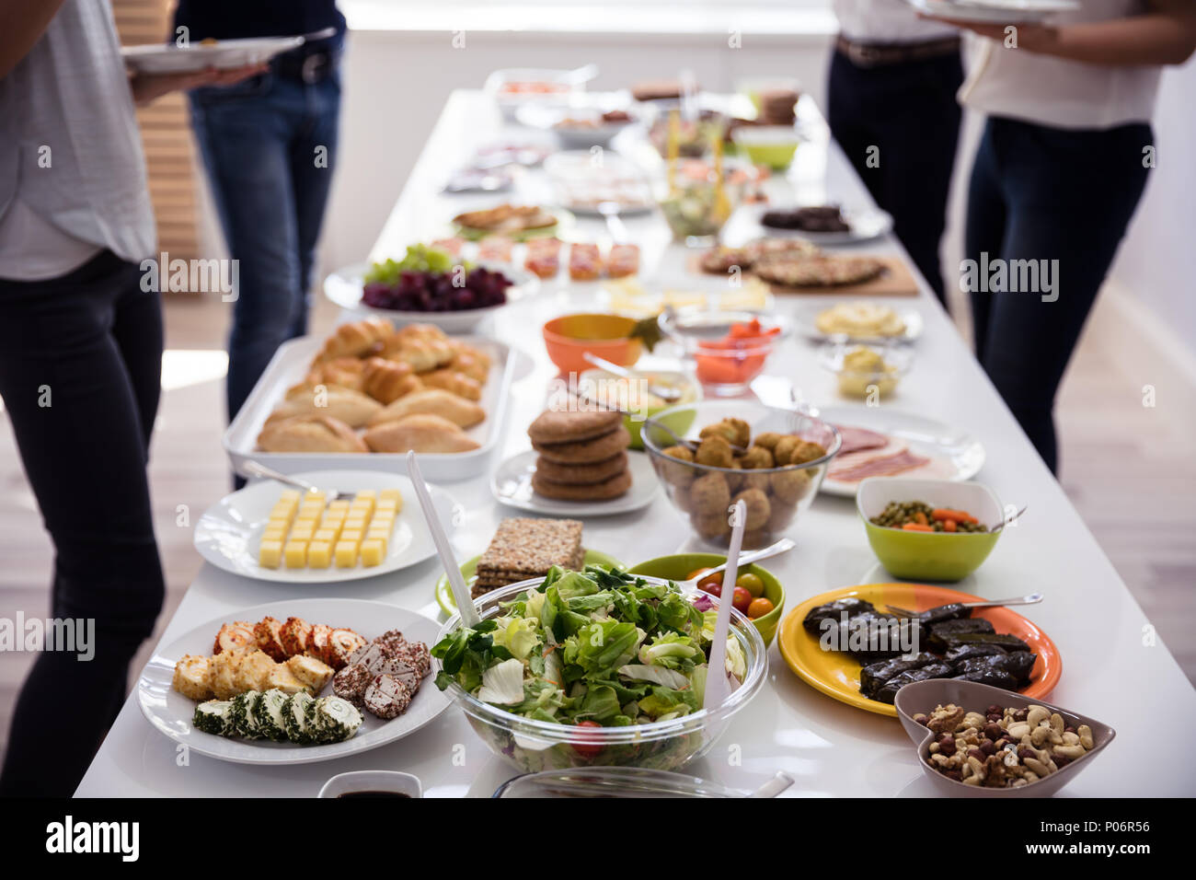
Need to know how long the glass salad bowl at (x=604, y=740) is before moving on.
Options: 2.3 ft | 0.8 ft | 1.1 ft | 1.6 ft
0.8 ft
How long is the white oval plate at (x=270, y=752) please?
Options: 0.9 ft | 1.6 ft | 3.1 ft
0.9 ft
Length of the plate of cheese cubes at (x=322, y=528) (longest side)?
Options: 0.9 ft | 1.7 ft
0.9 ft
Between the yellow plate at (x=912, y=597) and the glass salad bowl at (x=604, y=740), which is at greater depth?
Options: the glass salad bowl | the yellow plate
the yellow plate
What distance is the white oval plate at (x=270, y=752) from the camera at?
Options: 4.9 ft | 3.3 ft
4.9 ft
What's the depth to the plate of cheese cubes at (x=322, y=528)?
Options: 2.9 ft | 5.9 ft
5.9 ft
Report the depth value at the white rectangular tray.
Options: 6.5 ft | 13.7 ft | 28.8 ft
6.5 ft
